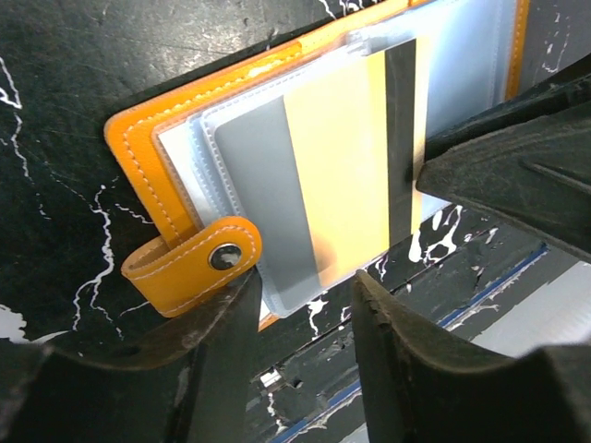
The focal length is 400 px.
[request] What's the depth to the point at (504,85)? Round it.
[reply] Its depth is about 16 centimetres.
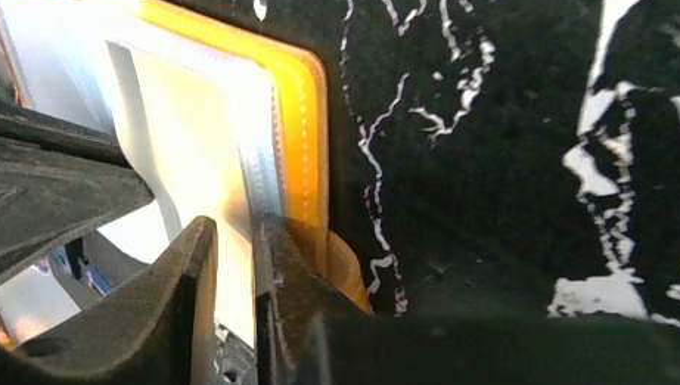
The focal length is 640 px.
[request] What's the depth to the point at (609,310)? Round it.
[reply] Its depth is about 10 centimetres.
